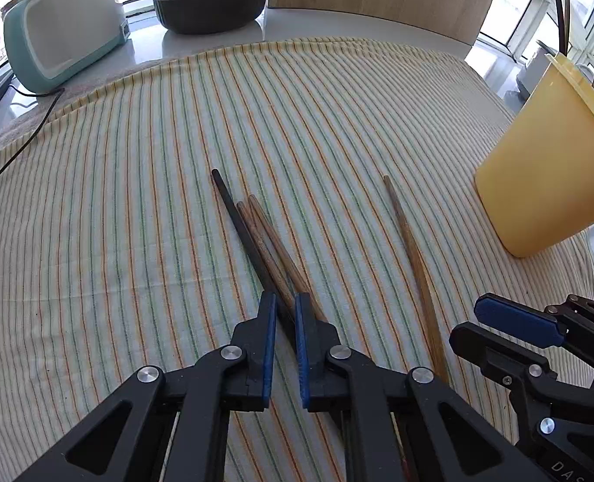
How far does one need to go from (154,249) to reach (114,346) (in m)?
0.058

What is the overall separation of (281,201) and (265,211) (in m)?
0.012

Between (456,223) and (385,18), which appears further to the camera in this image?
(385,18)

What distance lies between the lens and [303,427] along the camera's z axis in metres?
0.108

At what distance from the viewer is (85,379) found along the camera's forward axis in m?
0.094

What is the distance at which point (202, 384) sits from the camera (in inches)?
2.50

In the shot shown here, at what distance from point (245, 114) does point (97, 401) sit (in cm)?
21.0

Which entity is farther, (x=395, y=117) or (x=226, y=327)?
(x=395, y=117)

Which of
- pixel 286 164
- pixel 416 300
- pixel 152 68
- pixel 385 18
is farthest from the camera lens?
pixel 385 18

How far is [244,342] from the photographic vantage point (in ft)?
0.294

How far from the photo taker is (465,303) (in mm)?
147

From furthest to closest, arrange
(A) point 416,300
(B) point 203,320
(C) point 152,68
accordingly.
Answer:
(C) point 152,68
(A) point 416,300
(B) point 203,320

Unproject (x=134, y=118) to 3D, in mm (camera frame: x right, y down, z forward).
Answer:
(-126, -96, 165)

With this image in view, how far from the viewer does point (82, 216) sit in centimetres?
12.9

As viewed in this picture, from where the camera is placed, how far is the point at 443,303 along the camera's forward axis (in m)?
0.145

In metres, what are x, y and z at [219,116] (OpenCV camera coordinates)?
(-0.056, -0.092, 0.176)

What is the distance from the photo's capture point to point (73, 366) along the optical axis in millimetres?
95

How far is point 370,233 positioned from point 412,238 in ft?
0.095

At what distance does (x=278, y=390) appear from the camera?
4.48 inches

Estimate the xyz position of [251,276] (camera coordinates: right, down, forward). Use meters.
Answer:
(-0.023, 0.018, 0.134)

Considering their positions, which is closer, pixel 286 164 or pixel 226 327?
pixel 226 327

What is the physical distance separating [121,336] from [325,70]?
0.884ft

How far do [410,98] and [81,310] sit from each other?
0.321 m
